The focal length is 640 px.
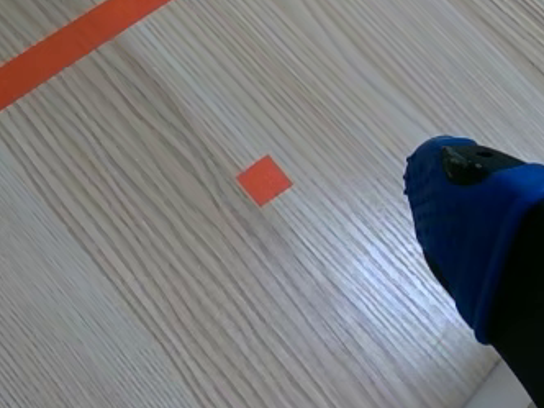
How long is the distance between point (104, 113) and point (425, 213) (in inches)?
8.74

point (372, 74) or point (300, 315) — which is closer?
point (300, 315)

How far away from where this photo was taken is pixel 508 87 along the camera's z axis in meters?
0.34

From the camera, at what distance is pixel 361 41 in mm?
338

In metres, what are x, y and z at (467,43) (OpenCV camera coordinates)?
(0.106, -0.087, 0.348)

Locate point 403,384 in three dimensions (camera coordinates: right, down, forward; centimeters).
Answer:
(5.7, 7.9, 29.5)

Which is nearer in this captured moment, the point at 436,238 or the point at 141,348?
the point at 436,238

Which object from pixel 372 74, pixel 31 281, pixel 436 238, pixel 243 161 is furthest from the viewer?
pixel 372 74

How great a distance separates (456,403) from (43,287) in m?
0.19

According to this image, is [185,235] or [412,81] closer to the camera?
[185,235]

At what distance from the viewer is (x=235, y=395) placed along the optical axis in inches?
11.09

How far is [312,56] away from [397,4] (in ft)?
0.20

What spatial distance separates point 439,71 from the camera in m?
0.34

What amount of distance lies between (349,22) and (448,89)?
0.206ft

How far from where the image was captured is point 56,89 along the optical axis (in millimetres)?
304

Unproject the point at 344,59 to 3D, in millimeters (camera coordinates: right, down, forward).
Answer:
(38, -76, 334)

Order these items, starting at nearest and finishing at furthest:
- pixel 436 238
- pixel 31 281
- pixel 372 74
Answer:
pixel 436 238
pixel 31 281
pixel 372 74

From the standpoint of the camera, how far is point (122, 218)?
0.29 meters

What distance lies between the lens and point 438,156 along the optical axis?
0.363 ft

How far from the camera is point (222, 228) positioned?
11.80 inches

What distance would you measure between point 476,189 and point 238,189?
0.21 m

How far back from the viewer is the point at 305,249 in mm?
304
